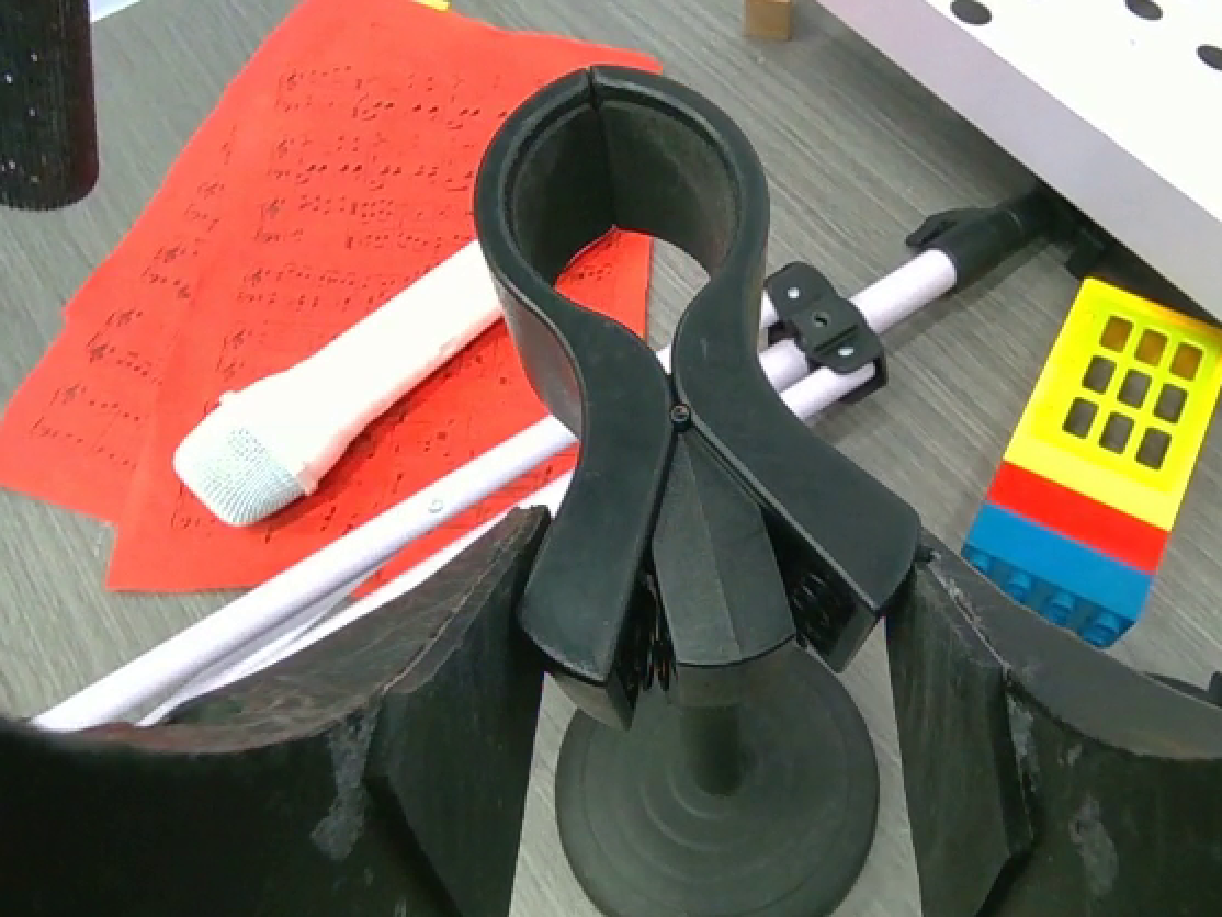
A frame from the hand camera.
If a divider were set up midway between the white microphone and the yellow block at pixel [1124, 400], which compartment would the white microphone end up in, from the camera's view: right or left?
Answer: Left
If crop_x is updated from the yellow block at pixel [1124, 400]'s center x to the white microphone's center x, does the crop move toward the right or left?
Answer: Left
